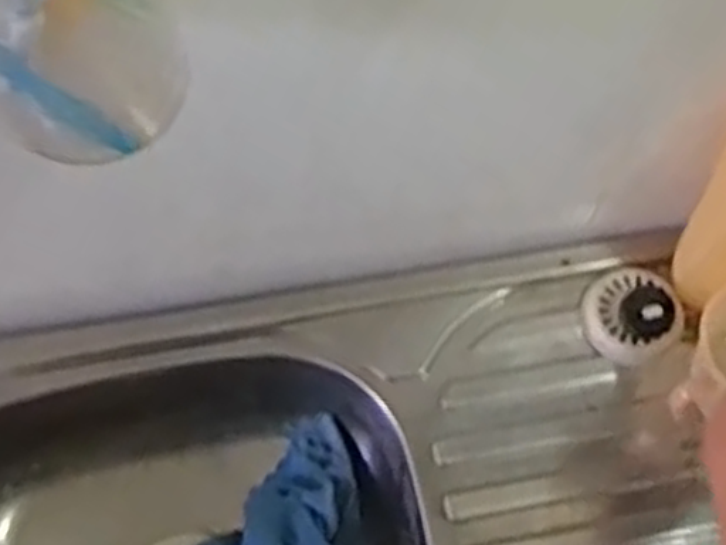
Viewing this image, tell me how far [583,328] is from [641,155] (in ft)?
0.448

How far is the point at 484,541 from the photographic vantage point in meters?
0.712

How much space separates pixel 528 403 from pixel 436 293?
10.7cm

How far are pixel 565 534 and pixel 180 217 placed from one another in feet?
1.090

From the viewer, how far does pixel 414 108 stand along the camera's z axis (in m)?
0.621

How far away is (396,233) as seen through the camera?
757 mm

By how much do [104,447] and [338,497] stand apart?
0.184 m

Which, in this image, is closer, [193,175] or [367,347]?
[193,175]

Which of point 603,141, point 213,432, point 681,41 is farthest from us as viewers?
point 213,432

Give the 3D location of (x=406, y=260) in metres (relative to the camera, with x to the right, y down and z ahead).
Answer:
(0.032, -0.009, 0.785)

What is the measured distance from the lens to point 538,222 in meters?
0.768

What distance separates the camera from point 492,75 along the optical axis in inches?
23.74

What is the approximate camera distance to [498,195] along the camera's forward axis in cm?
73.5

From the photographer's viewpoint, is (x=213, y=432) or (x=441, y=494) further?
(x=213, y=432)

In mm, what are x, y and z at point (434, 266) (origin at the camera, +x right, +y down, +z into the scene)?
(54, -5, 798)

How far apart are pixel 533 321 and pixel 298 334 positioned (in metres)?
0.173

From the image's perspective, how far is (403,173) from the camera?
68.8 centimetres

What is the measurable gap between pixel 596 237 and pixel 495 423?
161 mm

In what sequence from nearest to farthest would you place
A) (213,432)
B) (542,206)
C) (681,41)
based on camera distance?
1. (681,41)
2. (542,206)
3. (213,432)

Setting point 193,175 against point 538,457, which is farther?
point 538,457

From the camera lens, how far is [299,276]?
77.0 cm

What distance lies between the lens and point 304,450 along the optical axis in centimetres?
83.2

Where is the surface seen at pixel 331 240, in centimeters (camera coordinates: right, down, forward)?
(-2.2, -2.2, 74.6)
